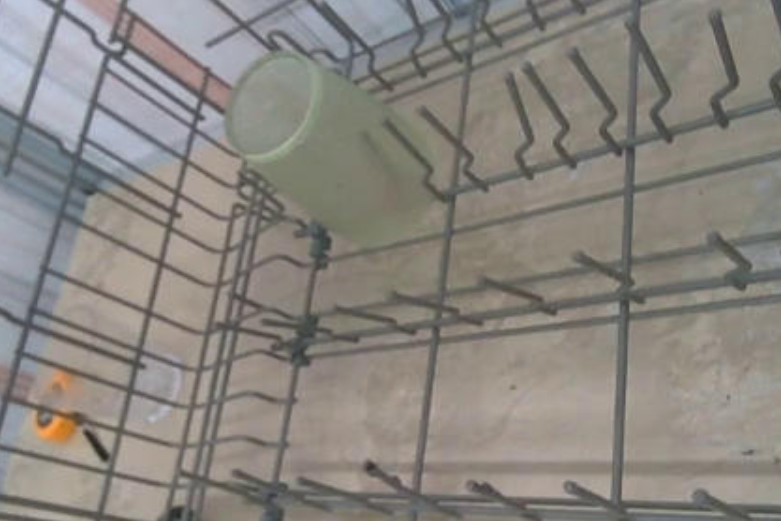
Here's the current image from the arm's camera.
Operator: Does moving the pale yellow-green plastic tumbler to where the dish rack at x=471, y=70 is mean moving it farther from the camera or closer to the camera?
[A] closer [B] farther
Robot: [B] farther
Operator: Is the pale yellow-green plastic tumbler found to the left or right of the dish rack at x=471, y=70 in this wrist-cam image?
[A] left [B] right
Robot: [A] left
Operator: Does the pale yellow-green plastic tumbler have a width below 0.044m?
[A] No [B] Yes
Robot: [A] No
